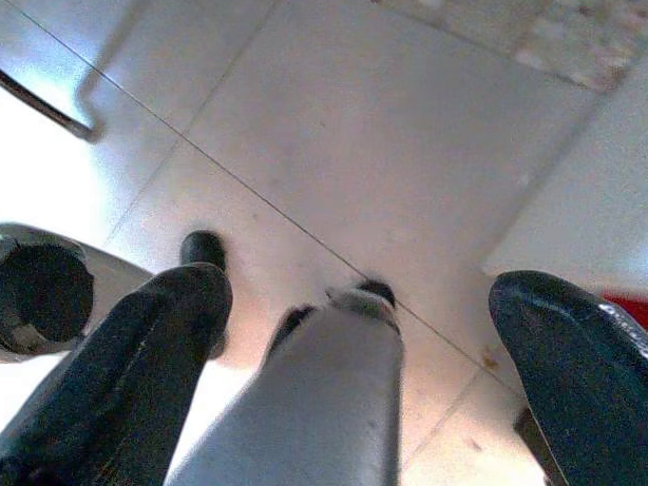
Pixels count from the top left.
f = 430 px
Point <262, 201> is at a depth of 64.5 cm.
The photo places point <222, 57> at a depth of 66.2 cm.
In this image, the depth of point <138, 239> is roughly 68.1 cm.
Point <528, 354> lies at roughly 8.8 cm from the camera.
Ranking point <540, 336> and point <528, 169> by depth, the farther comes out as point <528, 169>.
In this image, the depth of point <57, 399> is roughly 5.8 cm.
The straight-line distance between point <57, 399> and point <138, 239> is 67.6 cm.
A string stretched from point <528, 354> to point <222, 57> would measure 68.6 cm.
